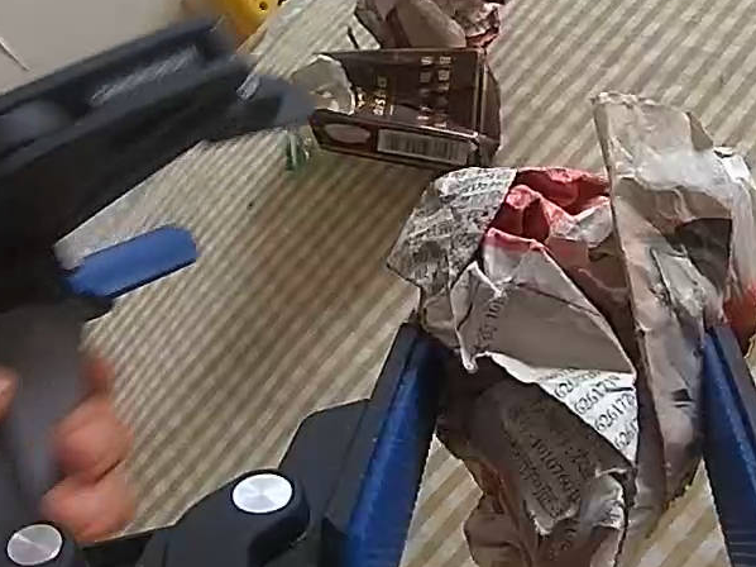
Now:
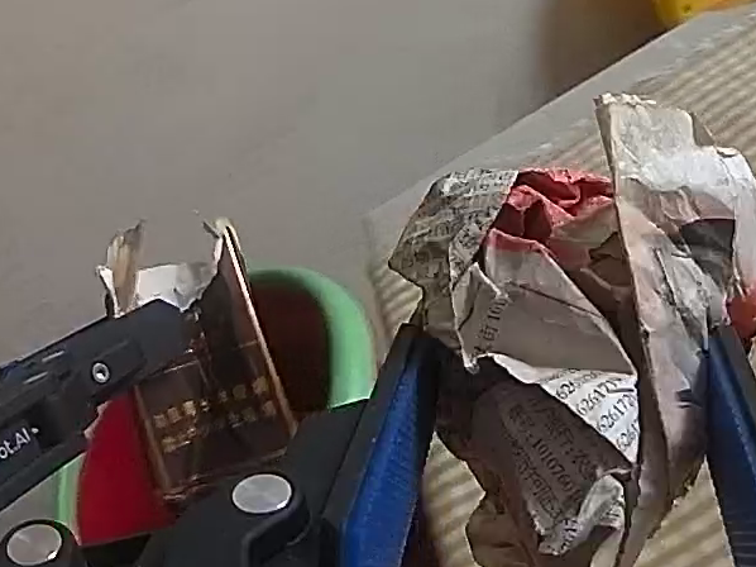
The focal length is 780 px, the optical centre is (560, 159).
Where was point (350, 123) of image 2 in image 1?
hidden
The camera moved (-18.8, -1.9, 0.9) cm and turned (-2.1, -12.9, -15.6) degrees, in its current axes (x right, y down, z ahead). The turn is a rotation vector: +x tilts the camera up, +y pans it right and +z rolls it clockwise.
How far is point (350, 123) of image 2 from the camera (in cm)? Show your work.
Match in image 1: hidden, so can't triangulate
Estimated depth ≈ 69.5 cm
